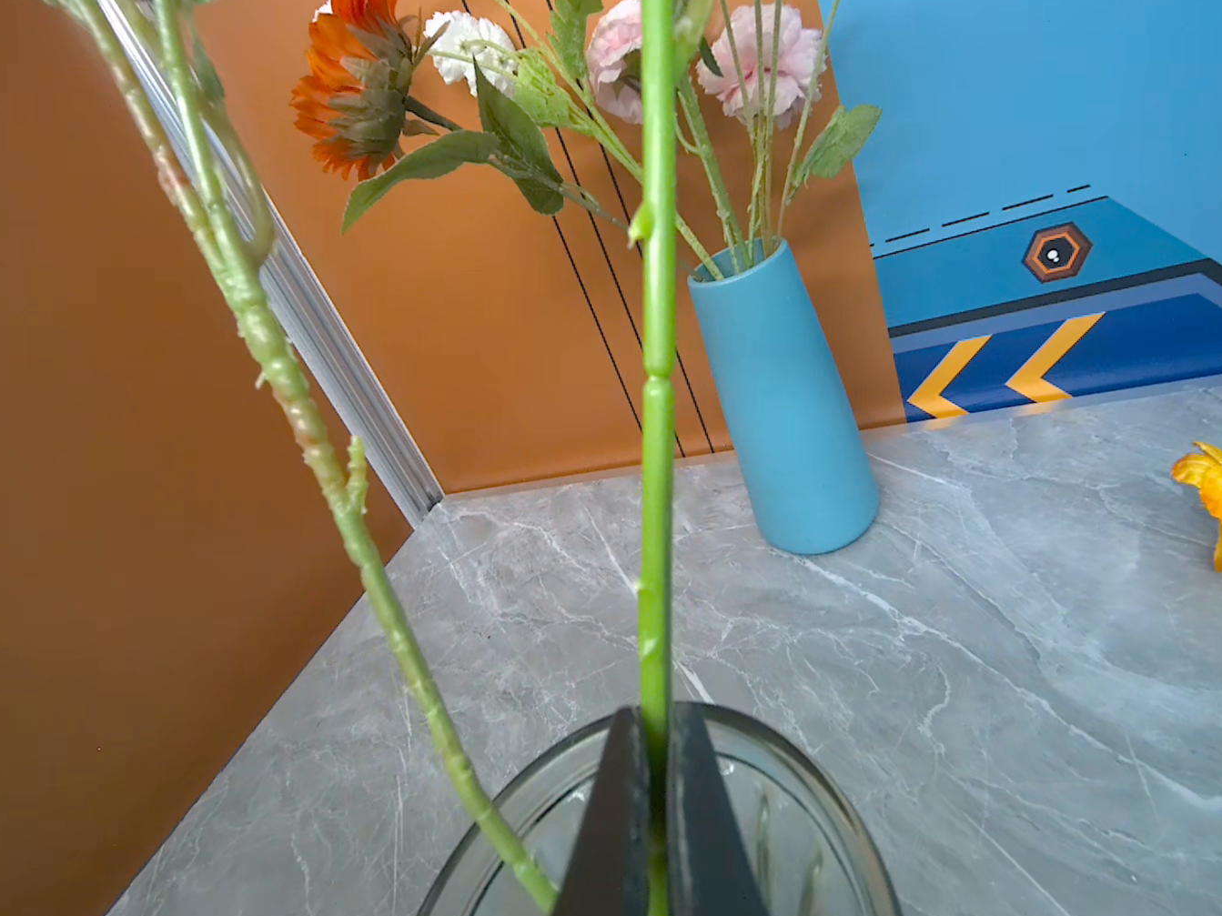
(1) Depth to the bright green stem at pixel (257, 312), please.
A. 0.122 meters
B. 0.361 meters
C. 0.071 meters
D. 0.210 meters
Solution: A.
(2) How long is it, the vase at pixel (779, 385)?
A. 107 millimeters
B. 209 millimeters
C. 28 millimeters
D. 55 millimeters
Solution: B.
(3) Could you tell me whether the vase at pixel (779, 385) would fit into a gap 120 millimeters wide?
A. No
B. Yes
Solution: B.
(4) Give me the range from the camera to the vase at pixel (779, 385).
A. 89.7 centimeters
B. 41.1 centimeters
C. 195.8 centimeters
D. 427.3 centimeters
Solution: B.
